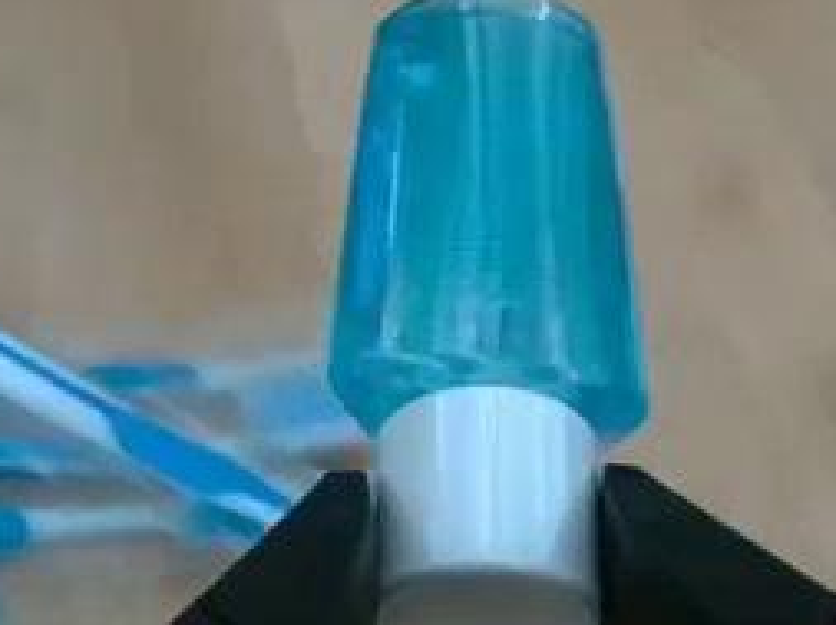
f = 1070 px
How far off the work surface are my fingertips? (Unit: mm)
about 120 mm

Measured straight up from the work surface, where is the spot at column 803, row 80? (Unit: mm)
about 0 mm

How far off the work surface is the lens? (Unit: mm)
about 219 mm

